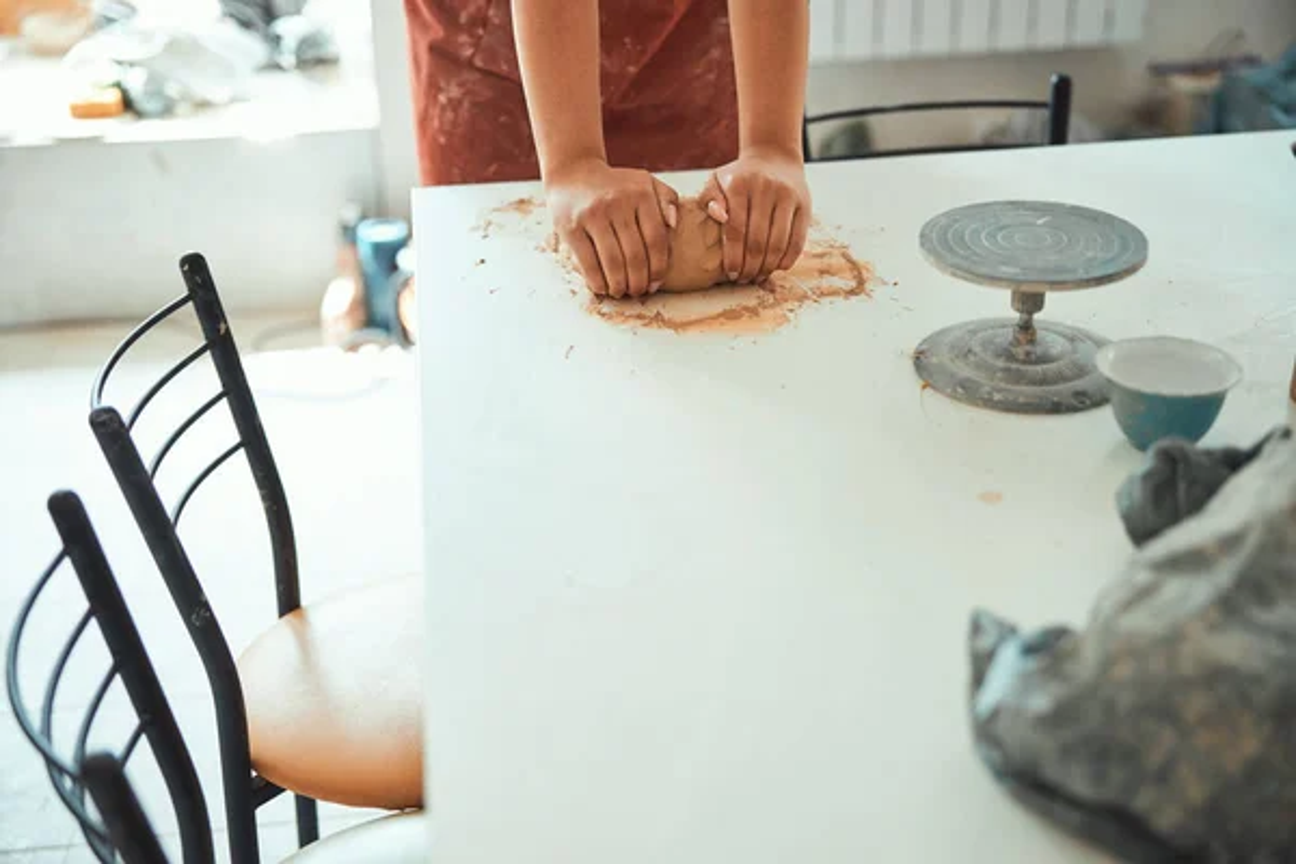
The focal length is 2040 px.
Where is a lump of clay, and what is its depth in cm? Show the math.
Position in the image: (694, 251)
Edge pixels: (692, 290), (696, 199)
Size in pixels = √((696 - 692)² + (290 - 199)²) = 91 px
Physical size ≈ 9.5 cm
Distance = focal length · physical size / size in pixels = 2040 · 9.5 / 91 = 213.0 cm
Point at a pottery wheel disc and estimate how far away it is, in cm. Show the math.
Position in the image: (1033, 245)
Edge pixels: (919, 240), (1145, 251)
Size in pixels = √((1145 - 919)² + (251 - 240)²) = 226 px
Physical size ≈ 21.5 cm
Distance = focal length · physical size / size in pixels = 2040 · 21.5 / 226 = 194.1 cm
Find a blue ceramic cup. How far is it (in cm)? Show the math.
Position in the image: (1167, 387)
Edge pixels: (1109, 383), (1232, 387)
Size in pixels = √((1232 - 1109)² + (387 - 383)²) = 123 px
Physical size ≈ 11.0 cm
Distance = focal length · physical size / size in pixels = 2040 · 11.0 / 123 = 182.4 cm
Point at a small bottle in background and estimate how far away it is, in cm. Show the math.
Position in the image: (344, 286)
Edge pixels: (340, 344), (353, 204)
Size in pixels = √((353 - 340)² + (344 - 204)²) = 141 px
Physical size ≈ 26.3 cm
Distance = focal length · physical size / size in pixels = 2040 · 26.3 / 141 = 380.5 cm
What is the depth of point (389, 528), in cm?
321.1
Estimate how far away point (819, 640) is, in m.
1.635
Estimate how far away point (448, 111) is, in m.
2.598
